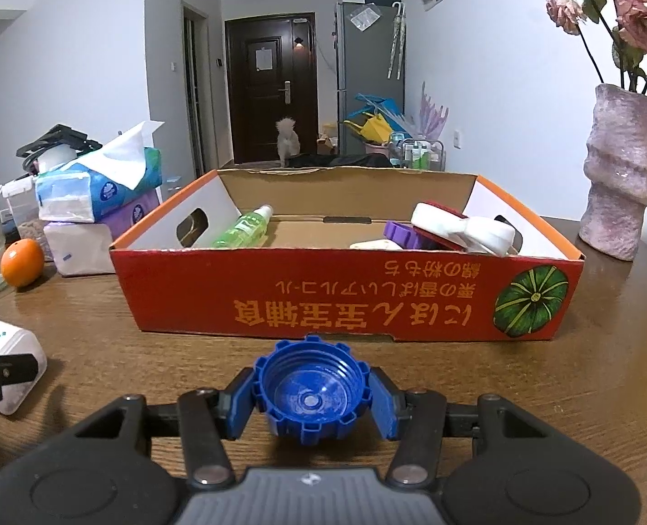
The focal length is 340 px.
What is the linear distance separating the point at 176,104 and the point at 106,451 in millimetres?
3276

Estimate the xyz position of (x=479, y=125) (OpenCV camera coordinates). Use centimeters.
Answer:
(70.1, -63.7, 132.9)

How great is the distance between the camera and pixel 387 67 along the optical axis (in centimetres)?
246.8

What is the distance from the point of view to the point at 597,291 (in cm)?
27.7

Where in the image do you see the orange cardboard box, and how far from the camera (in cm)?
[348,300], 20.4 cm

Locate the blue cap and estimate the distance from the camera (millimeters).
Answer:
(311, 394), 133 millimeters

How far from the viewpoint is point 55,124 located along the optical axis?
6.706 feet

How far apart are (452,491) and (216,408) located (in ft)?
0.242

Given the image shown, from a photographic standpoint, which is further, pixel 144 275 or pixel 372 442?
pixel 144 275

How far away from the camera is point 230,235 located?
1.015ft

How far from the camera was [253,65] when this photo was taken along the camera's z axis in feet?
12.740

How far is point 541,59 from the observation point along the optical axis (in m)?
0.775

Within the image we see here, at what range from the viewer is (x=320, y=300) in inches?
8.05

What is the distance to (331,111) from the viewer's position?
4.235 metres

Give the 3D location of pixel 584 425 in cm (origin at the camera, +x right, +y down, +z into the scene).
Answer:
(16.3, 9.4, 14.3)

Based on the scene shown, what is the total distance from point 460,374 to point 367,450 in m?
0.082

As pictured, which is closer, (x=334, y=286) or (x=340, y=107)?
(x=334, y=286)

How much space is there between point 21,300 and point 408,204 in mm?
481

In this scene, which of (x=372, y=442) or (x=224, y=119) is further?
(x=224, y=119)
